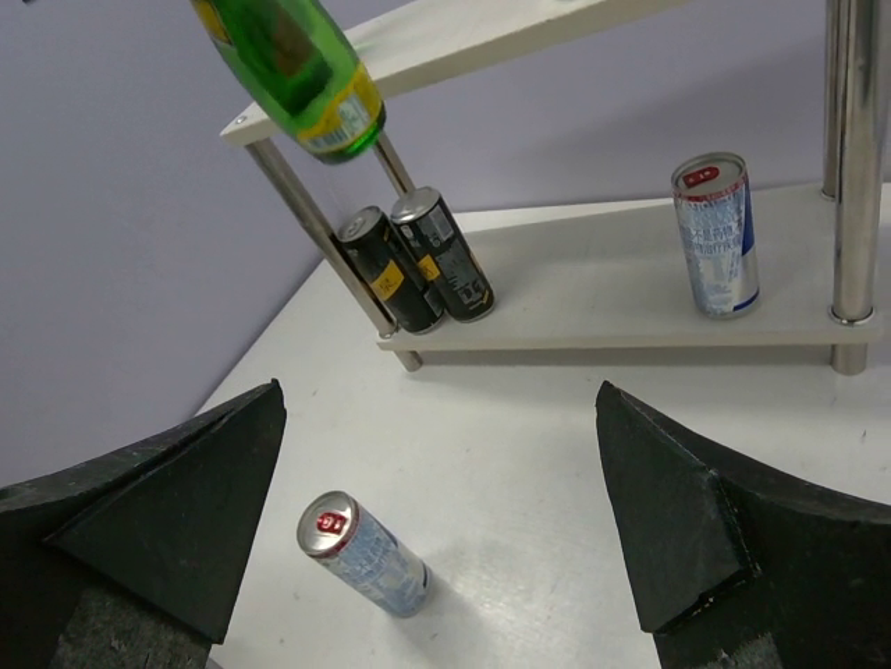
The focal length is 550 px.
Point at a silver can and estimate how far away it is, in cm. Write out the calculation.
Pixel: (338, 533)
Edges: (344, 581), (388, 531)
Apparent size = √((388 - 344)² + (581 - 531)²) = 67 px
Real size ≈ 5.0 cm
Distance from the camera = focal length · real size / apparent size = 550 · 5.0 / 67 = 41.0 cm
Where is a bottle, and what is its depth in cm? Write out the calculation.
Pixel: (288, 55)
Edges: (252, 94), (338, 30)
Apparent size = √((338 - 252)² + (94 - 30)²) = 107 px
Real size ≈ 6.3 cm
Distance from the camera = focal length · real size / apparent size = 550 · 6.3 / 107 = 32.4 cm
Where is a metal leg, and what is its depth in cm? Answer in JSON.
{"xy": [267, 156], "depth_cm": 50.1}
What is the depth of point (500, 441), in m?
0.56
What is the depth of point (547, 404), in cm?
57.0
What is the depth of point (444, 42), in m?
0.38
